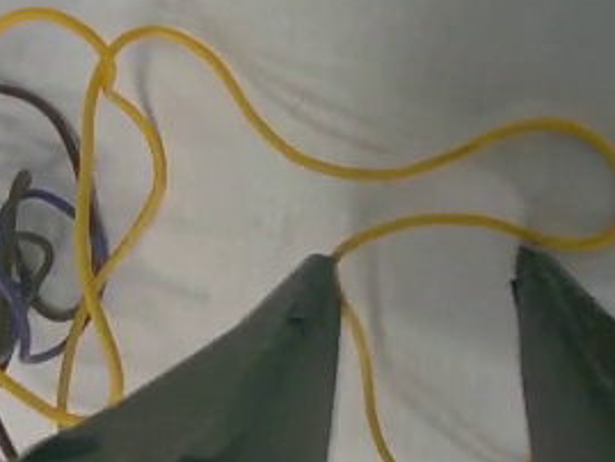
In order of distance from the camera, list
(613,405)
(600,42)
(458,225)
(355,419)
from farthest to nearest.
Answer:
(355,419) → (458,225) → (600,42) → (613,405)

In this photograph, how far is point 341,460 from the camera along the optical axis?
181 mm

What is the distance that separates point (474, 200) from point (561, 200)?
1.5 centimetres

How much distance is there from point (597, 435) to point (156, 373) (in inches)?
5.20

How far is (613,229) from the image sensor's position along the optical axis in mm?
139

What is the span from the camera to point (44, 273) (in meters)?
0.197

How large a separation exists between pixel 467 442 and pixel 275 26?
0.083 meters

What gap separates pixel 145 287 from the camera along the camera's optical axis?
0.618ft

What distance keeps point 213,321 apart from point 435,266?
50 mm

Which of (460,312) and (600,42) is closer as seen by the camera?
(600,42)

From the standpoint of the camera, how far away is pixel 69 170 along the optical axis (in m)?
0.187

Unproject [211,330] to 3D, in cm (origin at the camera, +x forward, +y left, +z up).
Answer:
(18.5, 1.8, -2.0)

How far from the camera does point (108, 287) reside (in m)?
0.193

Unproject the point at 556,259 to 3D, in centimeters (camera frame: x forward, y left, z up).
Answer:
(14.5, -4.2, -0.5)

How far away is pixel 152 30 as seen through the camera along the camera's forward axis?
16.6cm

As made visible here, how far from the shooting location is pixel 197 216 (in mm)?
176

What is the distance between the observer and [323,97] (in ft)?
0.508

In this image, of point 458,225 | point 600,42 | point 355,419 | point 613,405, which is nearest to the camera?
point 613,405

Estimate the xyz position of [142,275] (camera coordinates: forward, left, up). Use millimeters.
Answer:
(188, 32, -9)

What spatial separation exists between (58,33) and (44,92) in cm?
1.3

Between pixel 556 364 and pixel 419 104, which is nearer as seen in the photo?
pixel 556 364

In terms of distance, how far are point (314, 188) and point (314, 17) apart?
1.21 inches

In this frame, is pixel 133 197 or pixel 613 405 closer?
pixel 613 405
